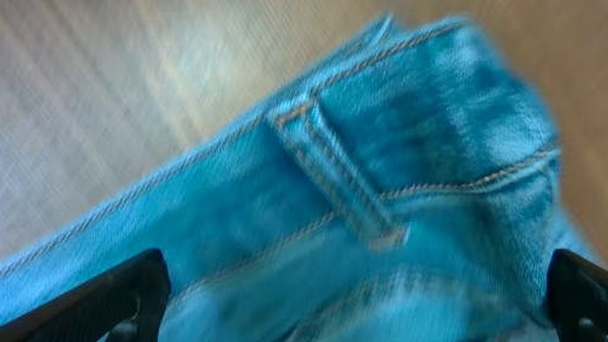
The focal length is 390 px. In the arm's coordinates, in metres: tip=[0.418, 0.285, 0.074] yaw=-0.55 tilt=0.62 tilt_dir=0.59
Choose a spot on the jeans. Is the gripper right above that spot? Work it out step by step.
Jeans: pixel (355, 225)
Where the gripper would land: (305, 223)
Offset right in the image ~ 0.023 m
Offset up in the image ~ -0.001 m
Image right, in the arm's axes = (cos(yaw), sin(yaw)) = (cos(-0.55), sin(-0.55)) = (0.853, -0.523)
Image up, in the arm's axes = (-sin(yaw), cos(yaw)) = (0.523, 0.853)
Move = offset right * image right + offset up * image up = 0.023 * (0.853, -0.523) + (-0.001) * (0.523, 0.853) = (0.019, -0.013) m
Goal = tip + move = (0.418, 0.285) + (0.019, -0.013) = (0.437, 0.272) m
Distance to move = sqrt(0.019**2 + (-0.013)**2) = 0.023 m
Lined up (within 0.02 m)? 0.023 >= 0.02, so no
